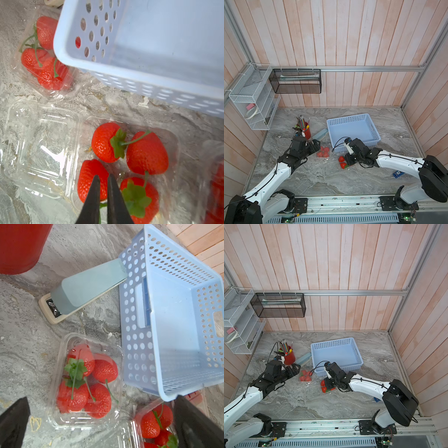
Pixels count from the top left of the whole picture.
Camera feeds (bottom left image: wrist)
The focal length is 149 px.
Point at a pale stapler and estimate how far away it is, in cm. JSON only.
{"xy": [87, 288], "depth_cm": 17.7}
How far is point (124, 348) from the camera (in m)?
0.263
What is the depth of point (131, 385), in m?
0.240
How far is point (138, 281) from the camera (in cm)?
24.0
